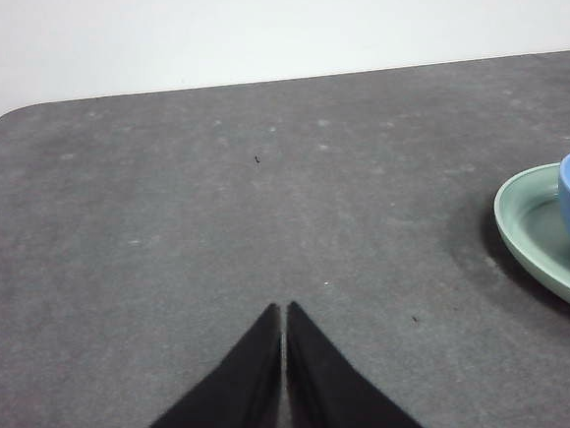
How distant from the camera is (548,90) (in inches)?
23.95

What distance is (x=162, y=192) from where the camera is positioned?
0.424 m

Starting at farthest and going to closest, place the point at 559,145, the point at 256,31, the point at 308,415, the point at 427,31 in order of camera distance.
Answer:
the point at 427,31 → the point at 256,31 → the point at 559,145 → the point at 308,415

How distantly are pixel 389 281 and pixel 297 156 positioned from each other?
0.683ft

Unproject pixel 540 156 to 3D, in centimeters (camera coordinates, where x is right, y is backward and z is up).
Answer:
(25.6, -45.0, 5.7)

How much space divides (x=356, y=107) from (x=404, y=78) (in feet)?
0.484

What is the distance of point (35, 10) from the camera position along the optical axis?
594 mm

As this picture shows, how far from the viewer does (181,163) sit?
474 millimetres

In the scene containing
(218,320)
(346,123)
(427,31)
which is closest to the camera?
(218,320)

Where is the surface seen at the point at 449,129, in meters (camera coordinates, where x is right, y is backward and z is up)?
(0.190, -0.516, 0.098)

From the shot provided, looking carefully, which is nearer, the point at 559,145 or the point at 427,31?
the point at 559,145

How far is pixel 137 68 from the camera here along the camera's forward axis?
2.157ft

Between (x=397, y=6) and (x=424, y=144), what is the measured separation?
307 mm

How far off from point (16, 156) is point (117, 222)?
21.6 cm

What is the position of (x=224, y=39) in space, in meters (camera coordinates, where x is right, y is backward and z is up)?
(-0.089, -0.658, 0.257)

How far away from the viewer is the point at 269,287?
308 millimetres

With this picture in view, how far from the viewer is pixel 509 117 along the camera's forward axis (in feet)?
1.759

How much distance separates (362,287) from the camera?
0.995 feet

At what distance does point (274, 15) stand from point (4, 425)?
596 millimetres

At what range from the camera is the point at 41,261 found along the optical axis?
344mm

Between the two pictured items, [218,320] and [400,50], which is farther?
[400,50]

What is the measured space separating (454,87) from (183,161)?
0.406 m

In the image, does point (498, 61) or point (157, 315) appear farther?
point (498, 61)
